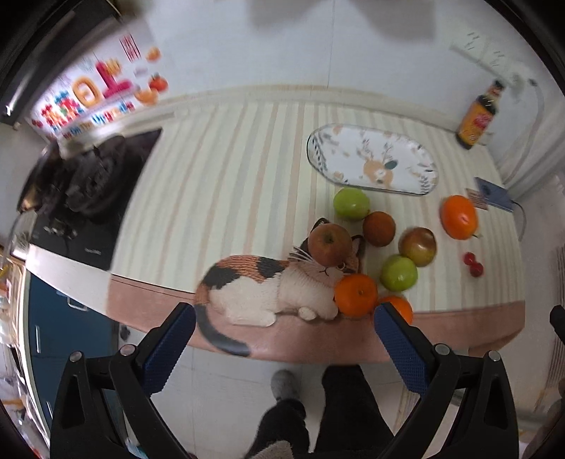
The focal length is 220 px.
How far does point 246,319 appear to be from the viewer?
310 mm

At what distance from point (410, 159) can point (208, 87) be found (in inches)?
19.95

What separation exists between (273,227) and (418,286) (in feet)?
0.867

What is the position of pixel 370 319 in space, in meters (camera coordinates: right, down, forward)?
(0.132, 0.122, 0.299)

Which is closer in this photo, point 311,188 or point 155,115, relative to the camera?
point 311,188

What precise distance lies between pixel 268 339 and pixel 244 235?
0.171m

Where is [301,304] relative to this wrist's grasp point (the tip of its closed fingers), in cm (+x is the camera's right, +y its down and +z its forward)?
(2.5, 6.1, 18.3)

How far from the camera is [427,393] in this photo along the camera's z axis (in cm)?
4.6

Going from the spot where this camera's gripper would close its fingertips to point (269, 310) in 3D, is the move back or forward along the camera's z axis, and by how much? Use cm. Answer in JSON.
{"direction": "forward", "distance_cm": 18.2}

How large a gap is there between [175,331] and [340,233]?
22.7cm

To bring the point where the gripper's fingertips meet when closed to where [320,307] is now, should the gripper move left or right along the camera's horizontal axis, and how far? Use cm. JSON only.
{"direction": "right", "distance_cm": 5.3}

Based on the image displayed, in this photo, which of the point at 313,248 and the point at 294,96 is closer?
the point at 313,248

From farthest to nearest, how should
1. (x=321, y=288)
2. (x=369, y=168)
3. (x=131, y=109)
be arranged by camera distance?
(x=131, y=109)
(x=369, y=168)
(x=321, y=288)

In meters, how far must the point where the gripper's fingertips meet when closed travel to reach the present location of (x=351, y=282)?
0.175

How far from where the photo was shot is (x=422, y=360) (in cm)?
6.2

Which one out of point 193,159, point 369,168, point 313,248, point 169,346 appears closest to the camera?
point 169,346

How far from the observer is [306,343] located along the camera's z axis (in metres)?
0.293

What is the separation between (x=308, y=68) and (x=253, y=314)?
1.655 feet

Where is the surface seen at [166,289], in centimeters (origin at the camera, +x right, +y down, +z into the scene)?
(-20.5, 8.6, 33.2)

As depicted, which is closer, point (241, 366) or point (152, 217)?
point (152, 217)

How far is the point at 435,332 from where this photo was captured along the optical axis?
278 millimetres

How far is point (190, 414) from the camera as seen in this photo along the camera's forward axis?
85.9 centimetres

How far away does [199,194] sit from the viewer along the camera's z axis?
1.267 ft

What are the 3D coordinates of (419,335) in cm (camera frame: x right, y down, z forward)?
(6.0, 4.3, 7.6)

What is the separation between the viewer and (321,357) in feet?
0.935

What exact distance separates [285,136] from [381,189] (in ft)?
0.734

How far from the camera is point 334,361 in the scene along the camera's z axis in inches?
11.08
